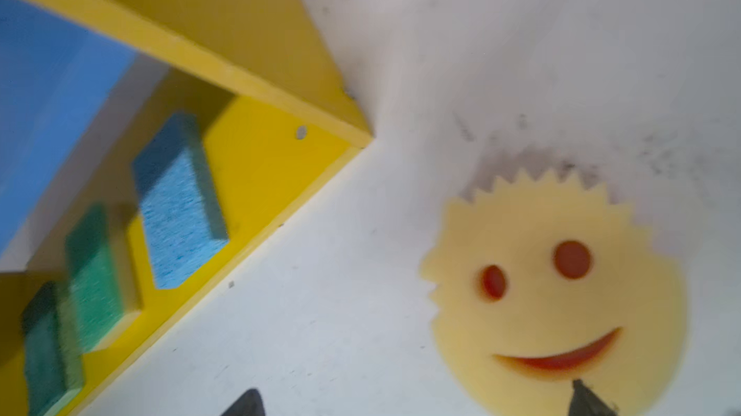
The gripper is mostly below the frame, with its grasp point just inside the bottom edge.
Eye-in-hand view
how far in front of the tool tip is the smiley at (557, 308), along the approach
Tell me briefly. About 0.048m along the axis.
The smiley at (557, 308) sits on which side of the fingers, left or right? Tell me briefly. Right, no doubt.
